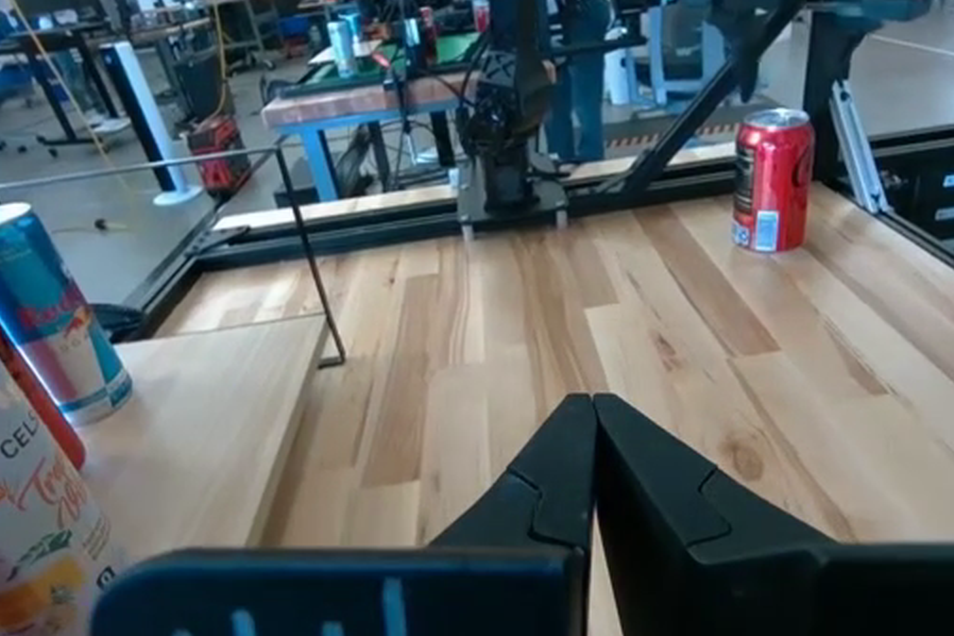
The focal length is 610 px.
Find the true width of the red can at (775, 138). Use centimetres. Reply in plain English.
Close to 6 cm.
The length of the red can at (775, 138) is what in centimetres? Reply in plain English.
Maybe 12 cm.
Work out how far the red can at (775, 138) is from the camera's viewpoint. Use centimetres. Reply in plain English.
It's about 52 cm away.
